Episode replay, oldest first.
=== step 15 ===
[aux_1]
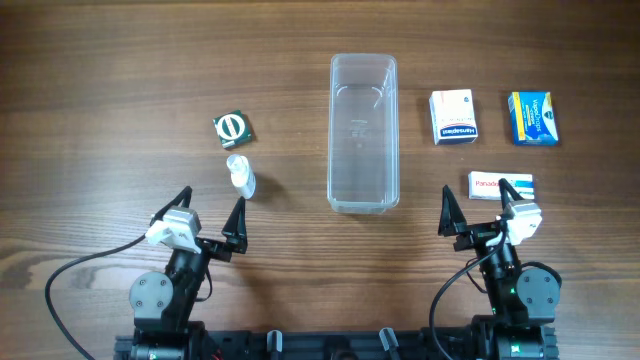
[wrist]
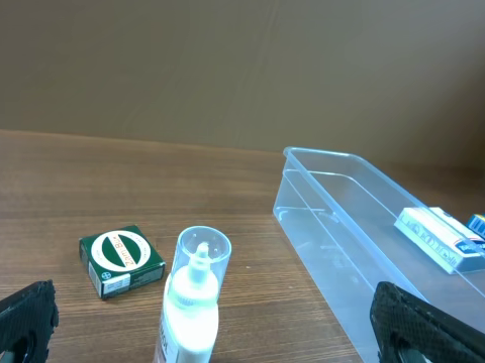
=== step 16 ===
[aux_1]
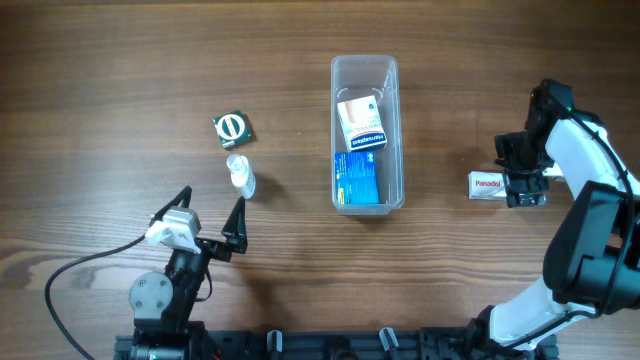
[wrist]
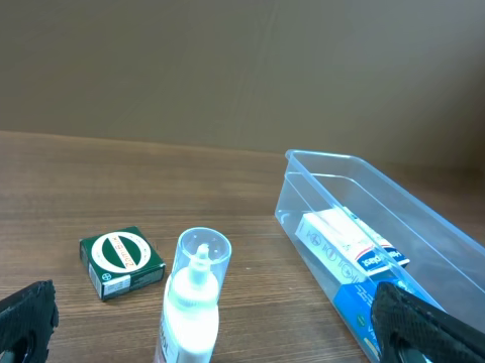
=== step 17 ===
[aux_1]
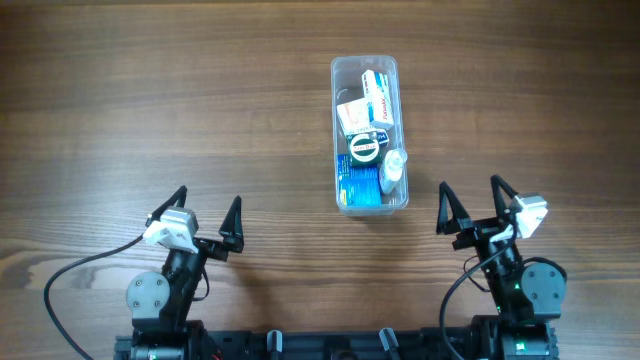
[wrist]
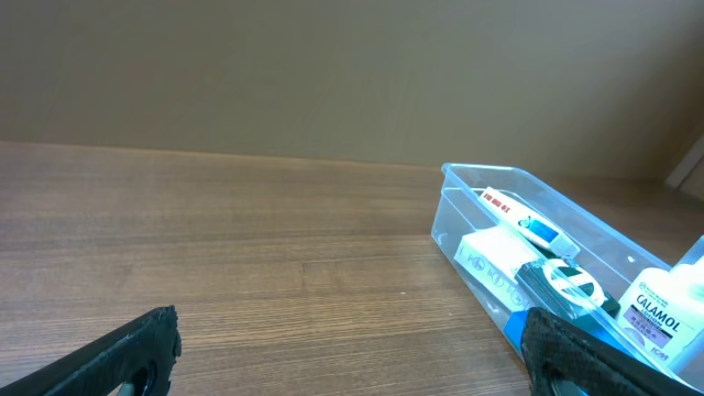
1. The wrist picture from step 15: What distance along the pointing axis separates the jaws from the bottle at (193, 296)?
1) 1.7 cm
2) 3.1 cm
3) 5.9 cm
3
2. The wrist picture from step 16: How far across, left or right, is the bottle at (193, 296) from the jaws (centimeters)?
1.1 cm left
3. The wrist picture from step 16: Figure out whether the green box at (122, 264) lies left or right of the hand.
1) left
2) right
1
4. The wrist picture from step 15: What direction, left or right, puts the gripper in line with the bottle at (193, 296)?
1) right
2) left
2
